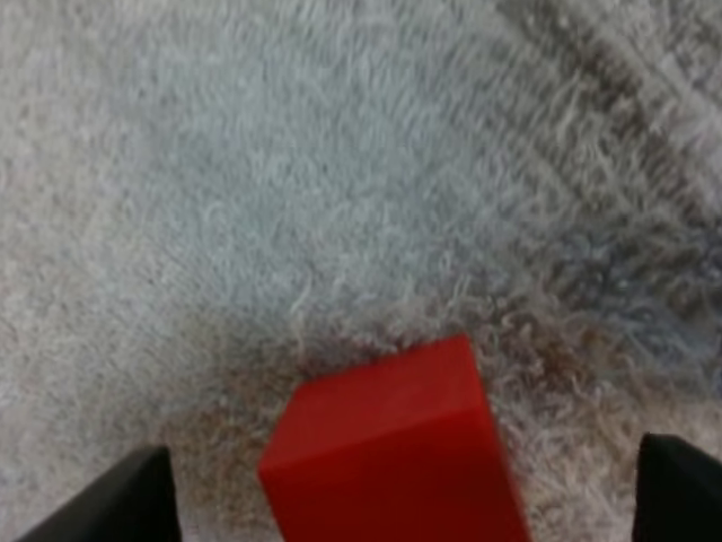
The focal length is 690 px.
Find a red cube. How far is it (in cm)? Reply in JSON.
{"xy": [385, 451], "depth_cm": 10.4}
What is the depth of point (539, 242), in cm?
13.6
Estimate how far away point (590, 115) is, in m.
0.129
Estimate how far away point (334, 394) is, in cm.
12.6
